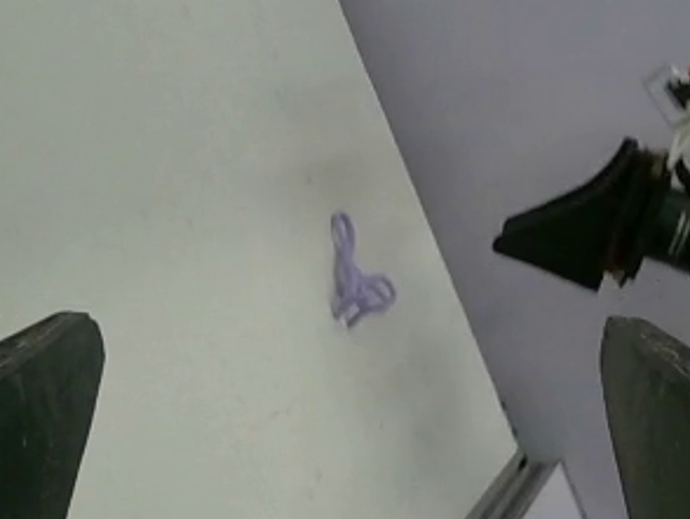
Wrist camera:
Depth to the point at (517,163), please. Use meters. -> 0.912 meters from the camera.
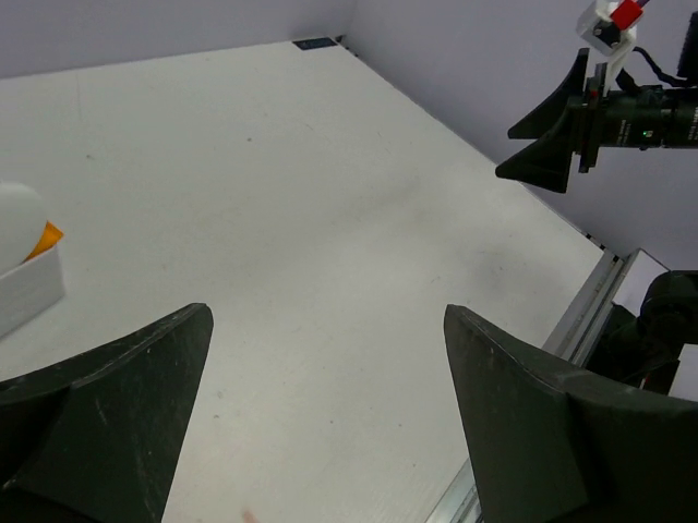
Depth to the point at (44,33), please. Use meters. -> 0.533 meters from the camera.
